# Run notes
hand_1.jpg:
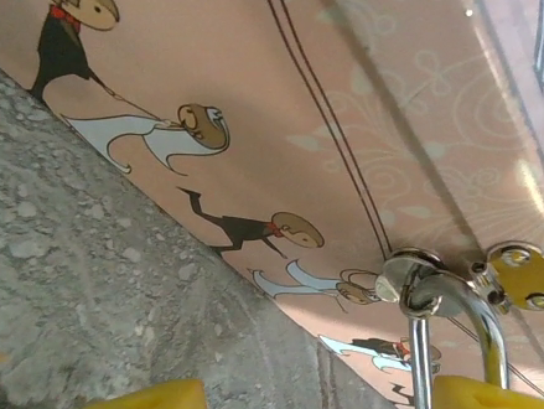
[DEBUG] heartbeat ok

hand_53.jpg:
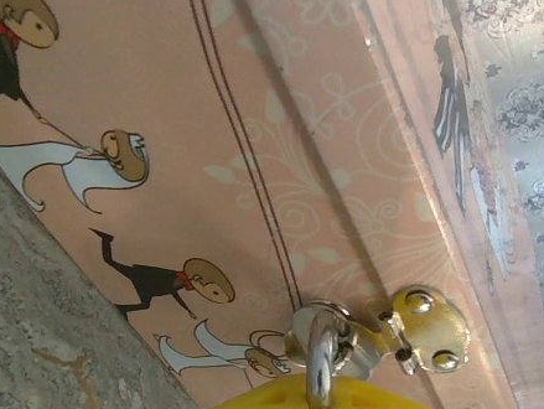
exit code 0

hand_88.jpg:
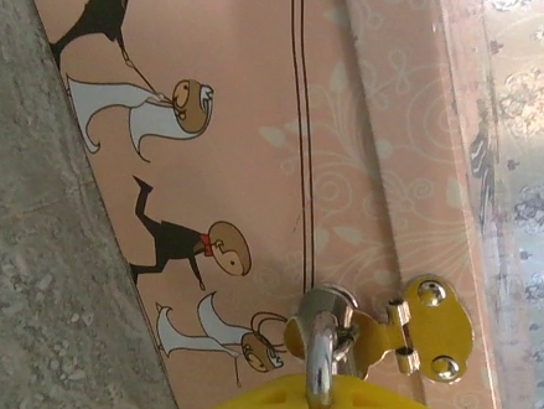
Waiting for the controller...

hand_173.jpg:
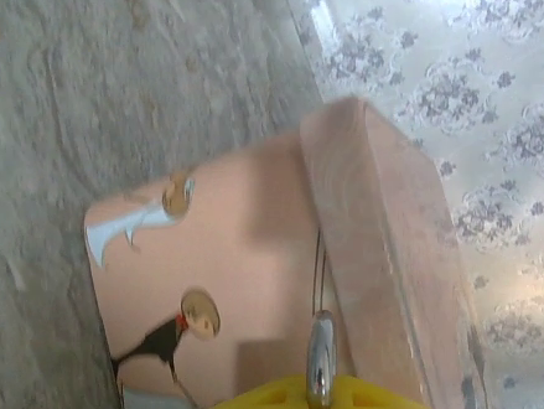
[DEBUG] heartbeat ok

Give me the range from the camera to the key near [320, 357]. 7.9 cm.
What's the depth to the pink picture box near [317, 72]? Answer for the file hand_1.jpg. 7.0 cm.
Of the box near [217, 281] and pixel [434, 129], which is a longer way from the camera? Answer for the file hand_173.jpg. Pixel [434, 129].
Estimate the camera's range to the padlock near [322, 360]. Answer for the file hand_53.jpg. 7.8 cm.
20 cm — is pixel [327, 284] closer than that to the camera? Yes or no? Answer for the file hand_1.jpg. Yes.
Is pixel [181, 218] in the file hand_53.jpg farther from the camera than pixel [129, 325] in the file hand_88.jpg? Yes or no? No.
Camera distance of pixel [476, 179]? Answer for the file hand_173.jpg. 41.1 cm.
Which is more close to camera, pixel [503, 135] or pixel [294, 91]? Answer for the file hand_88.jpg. Pixel [294, 91].
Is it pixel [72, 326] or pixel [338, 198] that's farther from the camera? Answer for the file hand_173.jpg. Pixel [72, 326].
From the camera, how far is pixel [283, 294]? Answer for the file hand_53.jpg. 9.9 cm.
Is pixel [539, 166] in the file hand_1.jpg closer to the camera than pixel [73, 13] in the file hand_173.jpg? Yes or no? Yes.
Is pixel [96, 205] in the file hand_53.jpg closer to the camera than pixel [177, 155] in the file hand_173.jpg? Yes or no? Yes.
